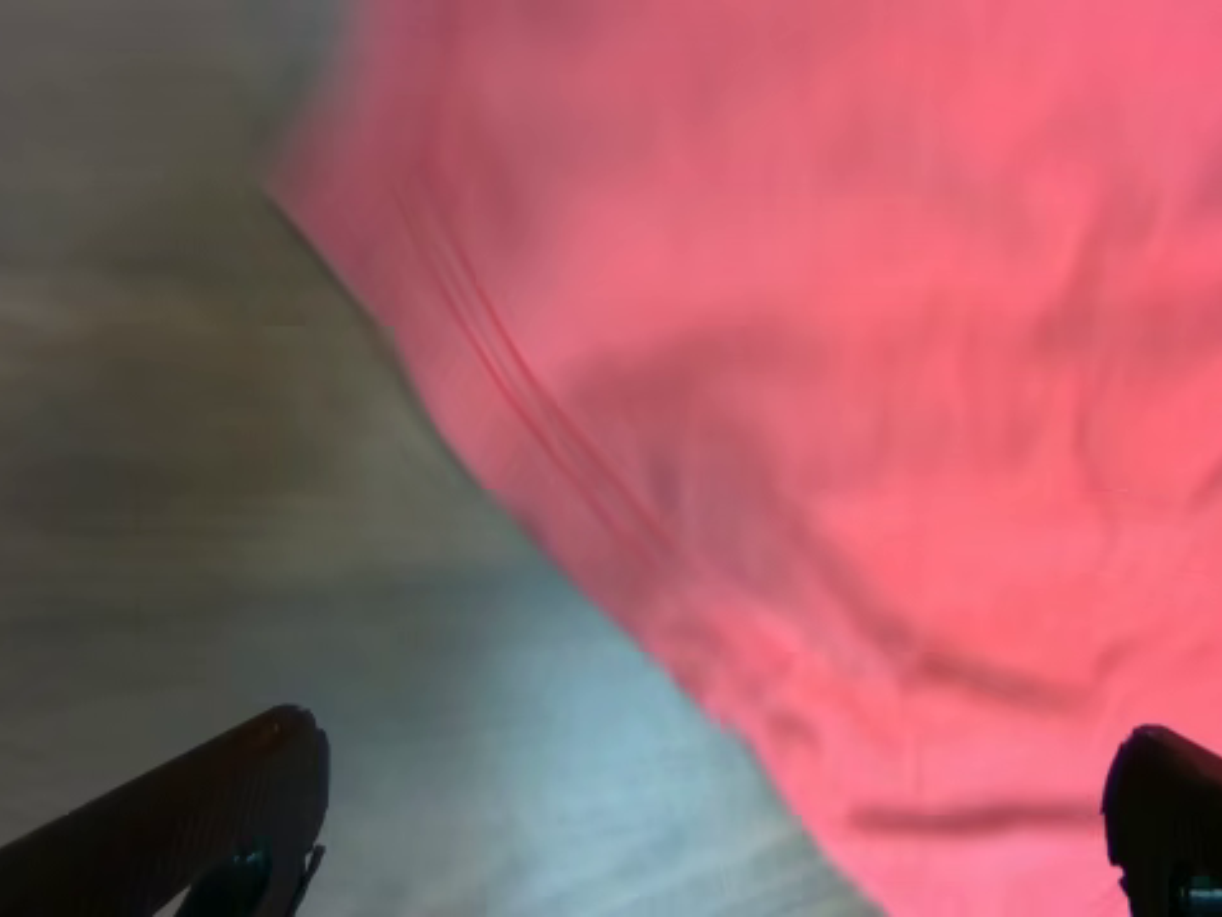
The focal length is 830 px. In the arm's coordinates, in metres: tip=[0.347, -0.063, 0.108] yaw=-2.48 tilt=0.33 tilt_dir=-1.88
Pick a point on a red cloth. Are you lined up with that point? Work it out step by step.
Red cloth: at (927, 306)
Where the gripper would land: (594, 475)
Gap right in the picture: about 0.086 m
Gap up in the picture: about 0.040 m
Picture right, in the arm's axes = (cos(yaw), sin(yaw)) = (cos(-2.48), sin(-2.48)) = (-0.789, -0.614)
Picture up, in the arm's axes = (-sin(yaw), cos(yaw)) = (0.614, -0.789)
Move = gap right * picture right + gap up * picture up = 0.086 * (-0.789, -0.614) + 0.040 * (0.614, -0.789) = (-0.043, -0.084) m
Target = tip + move = (0.347, -0.063) + (-0.043, -0.084) = (0.304, -0.147) m
Distance to move = sqrt((-0.043)^2 + (-0.084)^2) = 0.094 m
Lined up (within 0.02 m)? 0.094 >= 0.02, so no
